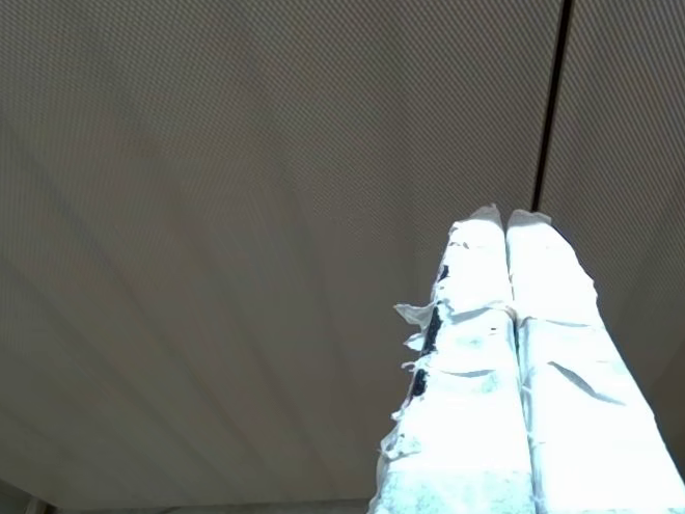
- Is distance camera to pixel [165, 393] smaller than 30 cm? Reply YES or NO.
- NO
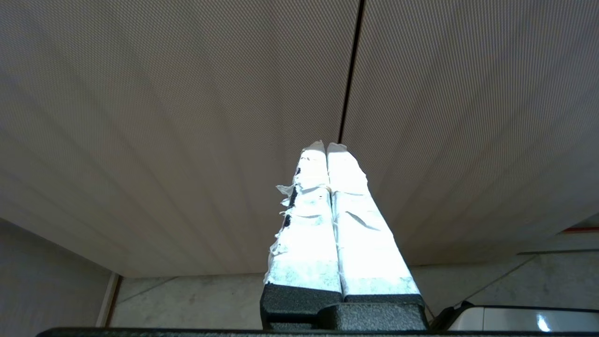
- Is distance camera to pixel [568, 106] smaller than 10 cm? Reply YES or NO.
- NO
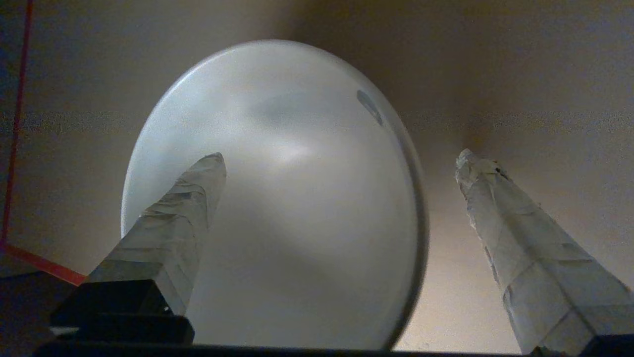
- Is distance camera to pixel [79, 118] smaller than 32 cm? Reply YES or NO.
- YES
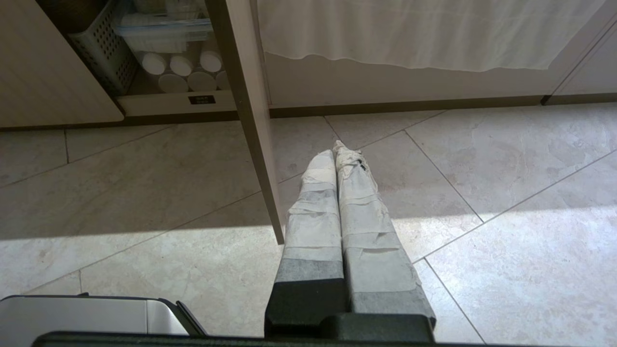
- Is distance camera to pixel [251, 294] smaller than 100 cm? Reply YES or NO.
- YES
